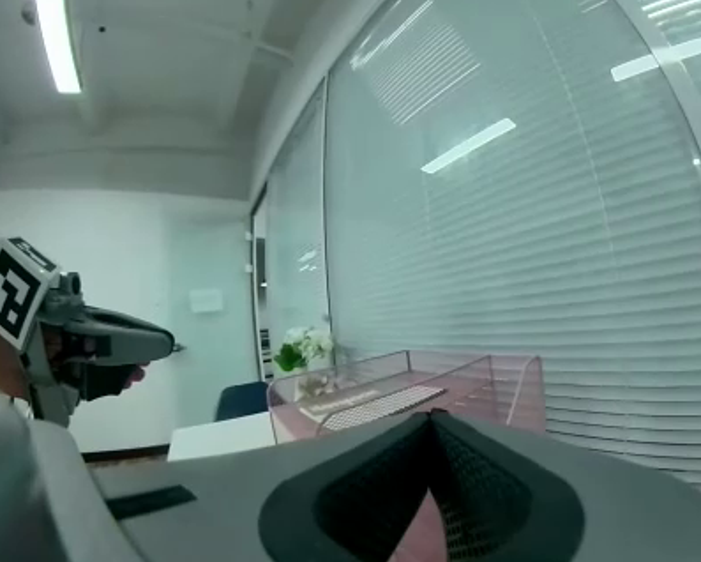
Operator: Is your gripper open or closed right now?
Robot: The gripper looks closed or nearly closed, as the tips of its fingers meet.
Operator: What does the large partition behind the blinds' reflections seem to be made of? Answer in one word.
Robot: Glass
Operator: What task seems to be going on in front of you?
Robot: Someone seems to be using hand-held grippers to handle things around a pink mesh desk tray.
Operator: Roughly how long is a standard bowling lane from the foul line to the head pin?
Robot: About 18 metres (60 feet)
Operator: Please determine how far apart the organizer at [477, 386] and the point at [451, 311] are. In m, please. Roughly is fine. Number only.
Robot: 0.19
